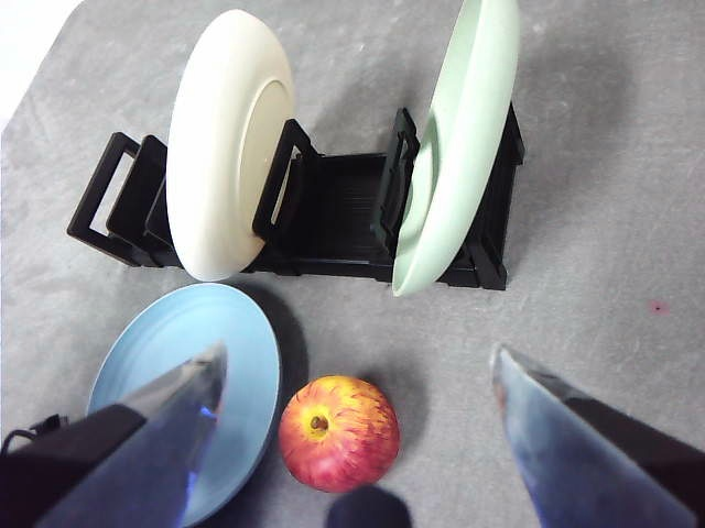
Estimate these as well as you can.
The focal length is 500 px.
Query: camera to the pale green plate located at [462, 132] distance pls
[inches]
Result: Estimated at 8.4 in.
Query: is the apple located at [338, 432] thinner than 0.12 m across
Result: yep
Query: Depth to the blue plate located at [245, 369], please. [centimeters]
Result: Depth: 41.1 cm.
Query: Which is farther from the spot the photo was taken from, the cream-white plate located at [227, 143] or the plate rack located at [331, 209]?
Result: The plate rack sits farther back.
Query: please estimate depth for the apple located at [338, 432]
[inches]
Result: Somewhere near 11.5 in.
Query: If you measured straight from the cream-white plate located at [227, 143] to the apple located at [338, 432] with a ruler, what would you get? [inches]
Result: Approximately 7.3 in.
